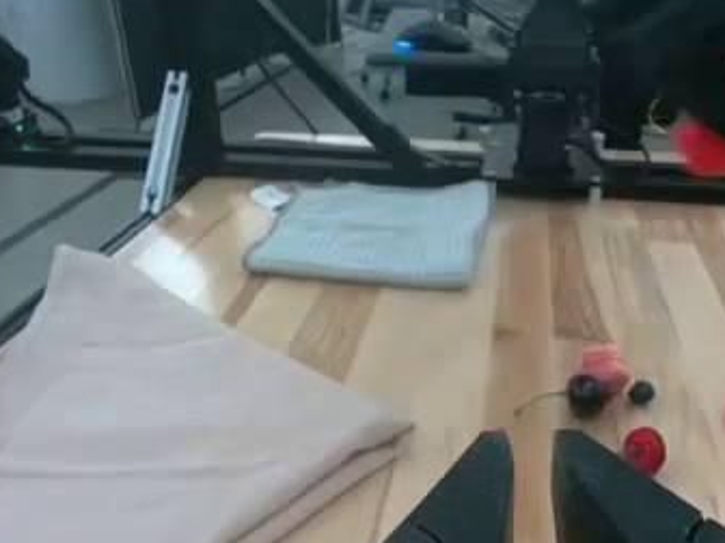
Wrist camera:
How far must I push the gripper forward so the fingertips line up with the beige cloth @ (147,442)? Give it in millimetres. -> 225 millimetres
For alignment with the beige cloth, what lateral step should the arm take? Give it in millimetres. -> 177 millimetres left
